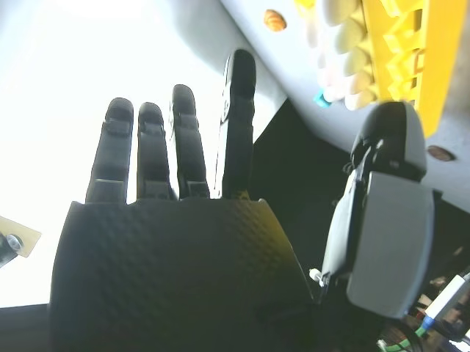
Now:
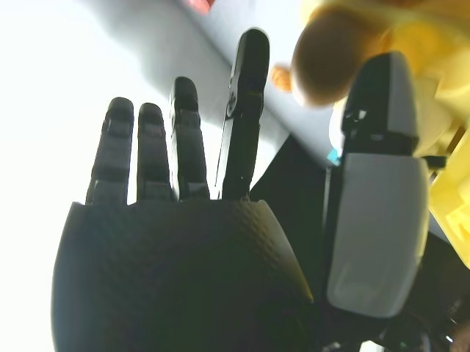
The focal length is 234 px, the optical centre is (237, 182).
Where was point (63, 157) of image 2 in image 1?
[113, 81]
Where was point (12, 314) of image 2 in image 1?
[57, 214]
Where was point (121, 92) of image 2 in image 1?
[158, 37]
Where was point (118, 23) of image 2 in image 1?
out of view
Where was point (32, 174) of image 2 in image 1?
[90, 91]
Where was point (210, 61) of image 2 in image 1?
[223, 22]
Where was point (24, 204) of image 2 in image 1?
[81, 115]
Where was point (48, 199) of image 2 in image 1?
[98, 114]
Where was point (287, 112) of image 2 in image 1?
[282, 64]
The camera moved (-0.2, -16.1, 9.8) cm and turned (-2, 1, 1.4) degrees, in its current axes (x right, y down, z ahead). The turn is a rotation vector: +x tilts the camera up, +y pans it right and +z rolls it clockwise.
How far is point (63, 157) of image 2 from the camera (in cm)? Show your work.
Match in image 1: (113, 81)
Lens distortion: too large to triangulate
Depth by eye ≈ 31.2 cm
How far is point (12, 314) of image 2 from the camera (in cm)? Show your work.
Match in image 1: (57, 214)
Lens distortion: too large to triangulate
Depth by eye ≈ 36.5 cm
